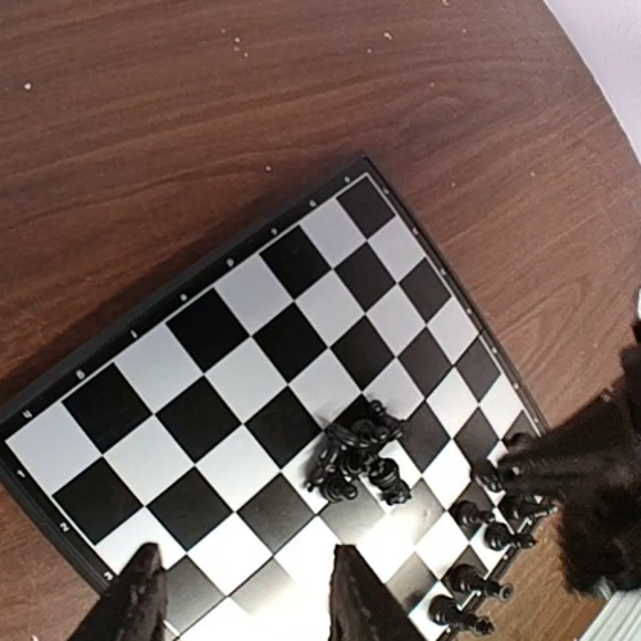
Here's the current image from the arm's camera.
Question: How far must I translate sideways so my jaws align with the black pawn at pixel (446, 614)?
Answer: Right by 11.8 cm.

Question: Is the gripper more to the left than the board at pixel (171, 435) is? Return a boolean.
Answer: False

Question: In the tool frame, what's the up/down move from the current aim to the black pawn at pixel (446, 614)?
Answer: Down by 18.7 cm.

